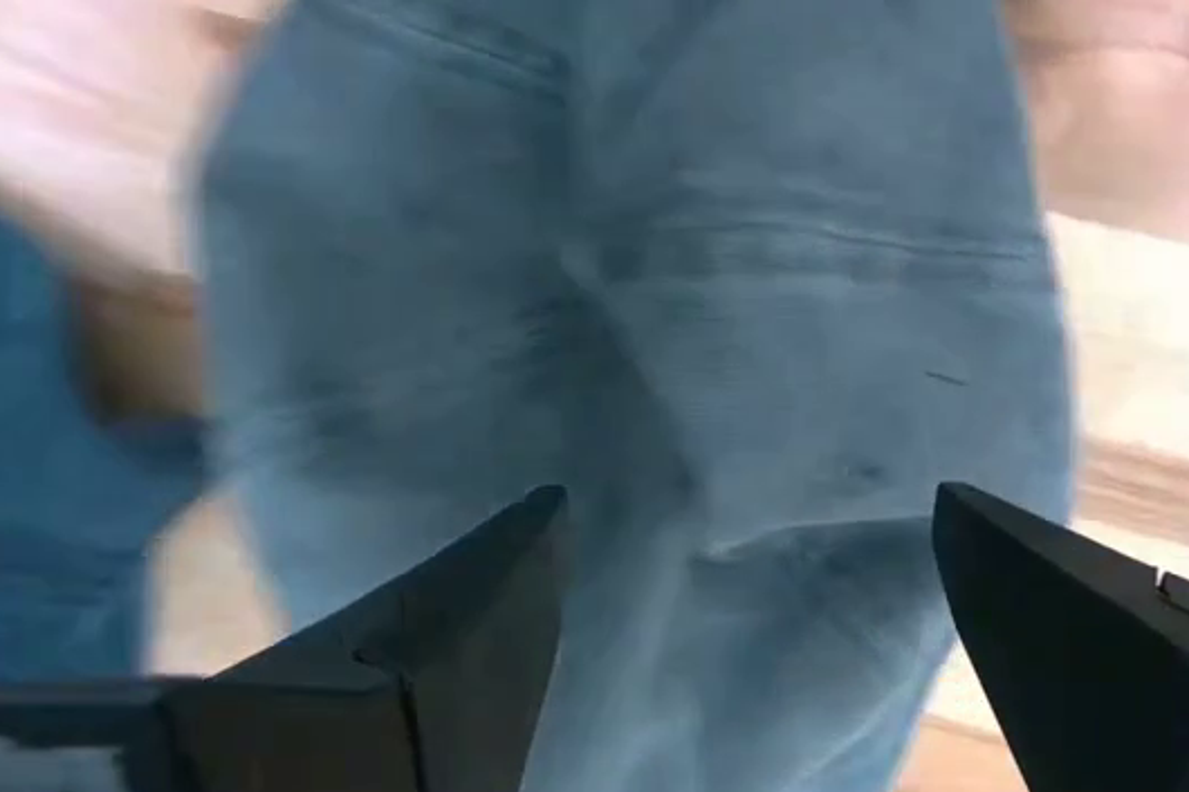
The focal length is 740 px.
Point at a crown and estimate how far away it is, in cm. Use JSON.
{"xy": [658, 292], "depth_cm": 15.1}
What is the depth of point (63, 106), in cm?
19.0
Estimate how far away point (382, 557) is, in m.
0.155
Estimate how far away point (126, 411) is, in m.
0.194
